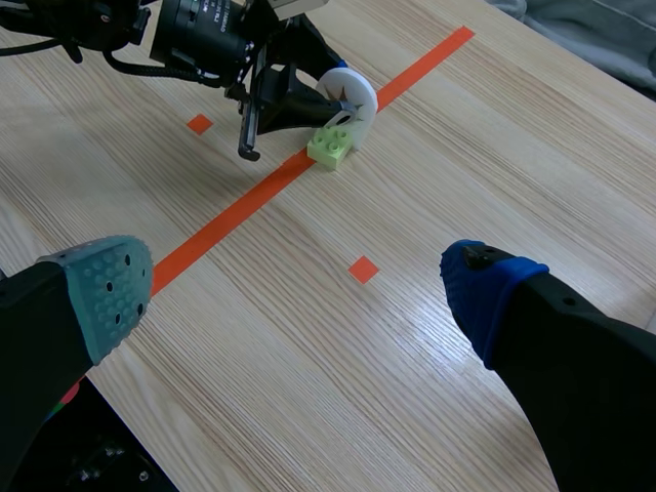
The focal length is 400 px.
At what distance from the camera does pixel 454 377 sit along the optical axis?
0.312m

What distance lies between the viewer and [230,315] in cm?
31.9

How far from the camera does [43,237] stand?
0.334 meters

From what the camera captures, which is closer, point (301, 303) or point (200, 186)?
point (301, 303)

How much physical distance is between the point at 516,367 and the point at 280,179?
31.1 cm

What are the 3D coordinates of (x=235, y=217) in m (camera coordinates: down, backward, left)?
(-0.023, -0.355, 0.087)

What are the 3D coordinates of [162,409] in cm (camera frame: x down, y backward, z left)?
(11.9, -28.7, 12.4)

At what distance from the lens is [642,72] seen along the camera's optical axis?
1.940 ft

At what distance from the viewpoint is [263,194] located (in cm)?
36.8

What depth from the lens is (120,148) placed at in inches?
14.86

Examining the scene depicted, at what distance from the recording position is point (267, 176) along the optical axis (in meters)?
0.376

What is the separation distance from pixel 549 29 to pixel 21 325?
0.769m

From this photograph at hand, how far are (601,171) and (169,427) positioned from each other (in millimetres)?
460

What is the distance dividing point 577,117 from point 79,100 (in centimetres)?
52.6

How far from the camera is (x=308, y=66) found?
0.336 metres

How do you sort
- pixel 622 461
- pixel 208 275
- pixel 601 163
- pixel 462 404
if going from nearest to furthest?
1. pixel 622 461
2. pixel 462 404
3. pixel 208 275
4. pixel 601 163

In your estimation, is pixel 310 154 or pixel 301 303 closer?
pixel 301 303

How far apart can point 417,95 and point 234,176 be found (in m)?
0.217

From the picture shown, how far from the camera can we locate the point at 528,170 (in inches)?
15.83

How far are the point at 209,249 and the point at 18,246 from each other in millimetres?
158

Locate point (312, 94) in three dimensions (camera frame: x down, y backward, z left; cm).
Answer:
(-11.5, -30.7, 1.7)

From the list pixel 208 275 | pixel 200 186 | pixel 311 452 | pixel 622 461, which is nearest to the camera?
pixel 622 461

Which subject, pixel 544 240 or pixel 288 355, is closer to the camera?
pixel 288 355
